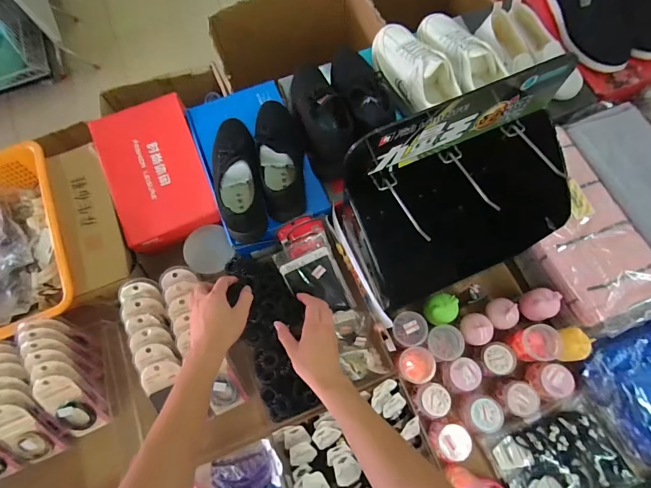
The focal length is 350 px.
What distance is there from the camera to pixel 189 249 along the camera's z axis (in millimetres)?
694

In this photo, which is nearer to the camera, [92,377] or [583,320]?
[583,320]

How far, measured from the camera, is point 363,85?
2.095 feet

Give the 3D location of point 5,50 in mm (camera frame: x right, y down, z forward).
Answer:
(-1745, -1054, 1930)

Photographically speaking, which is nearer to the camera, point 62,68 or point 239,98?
point 239,98

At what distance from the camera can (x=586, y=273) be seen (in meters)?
0.598

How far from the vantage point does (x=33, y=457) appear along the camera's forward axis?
0.639 m

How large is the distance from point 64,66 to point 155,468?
2.661m

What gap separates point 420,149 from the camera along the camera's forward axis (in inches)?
17.38

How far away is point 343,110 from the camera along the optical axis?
660mm

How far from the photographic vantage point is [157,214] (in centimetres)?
70.4

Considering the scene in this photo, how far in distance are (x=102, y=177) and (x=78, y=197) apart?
0.060m

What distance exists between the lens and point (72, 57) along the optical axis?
217.9 cm

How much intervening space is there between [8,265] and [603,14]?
1.381 metres

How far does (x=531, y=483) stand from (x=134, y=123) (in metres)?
0.974

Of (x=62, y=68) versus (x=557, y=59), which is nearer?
(x=557, y=59)

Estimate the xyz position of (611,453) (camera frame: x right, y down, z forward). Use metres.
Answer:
(0.468, 0.344, 0.581)

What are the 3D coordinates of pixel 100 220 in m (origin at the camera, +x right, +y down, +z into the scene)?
(-0.433, -0.045, 0.681)

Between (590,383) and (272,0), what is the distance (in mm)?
1299

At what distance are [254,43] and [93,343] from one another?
1040 millimetres

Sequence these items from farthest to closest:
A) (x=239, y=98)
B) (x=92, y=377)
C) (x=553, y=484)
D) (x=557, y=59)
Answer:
(x=239, y=98), (x=92, y=377), (x=553, y=484), (x=557, y=59)

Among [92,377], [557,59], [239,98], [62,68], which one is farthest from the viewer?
[62,68]

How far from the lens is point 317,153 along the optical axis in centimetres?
68.3
